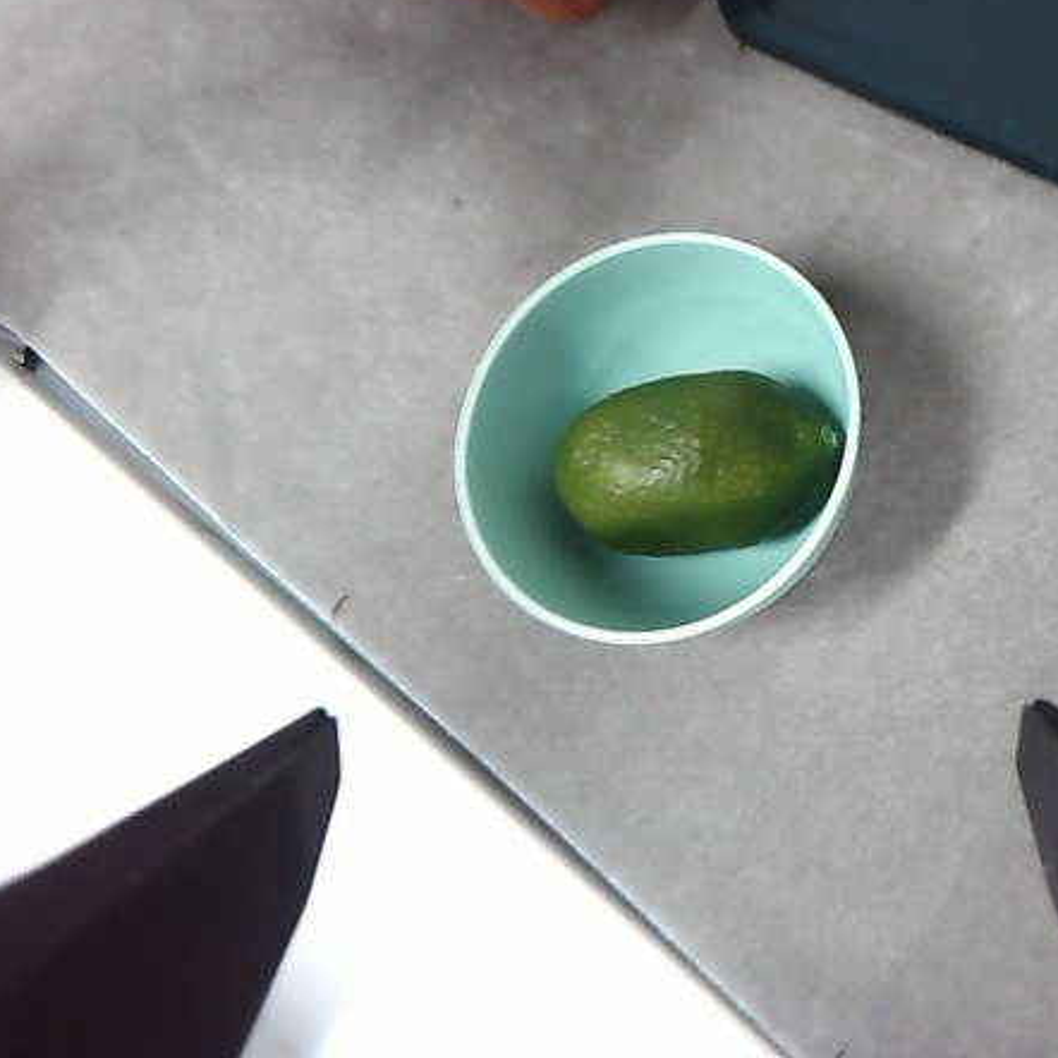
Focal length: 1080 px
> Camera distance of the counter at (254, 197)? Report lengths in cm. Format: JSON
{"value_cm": 45.4}
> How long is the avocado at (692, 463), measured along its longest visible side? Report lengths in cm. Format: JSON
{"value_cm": 8.4}
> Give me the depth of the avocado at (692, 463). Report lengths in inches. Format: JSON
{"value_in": 11.6}
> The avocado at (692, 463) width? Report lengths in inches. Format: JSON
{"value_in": 2.1}
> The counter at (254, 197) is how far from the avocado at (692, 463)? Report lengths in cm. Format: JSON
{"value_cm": 26.7}
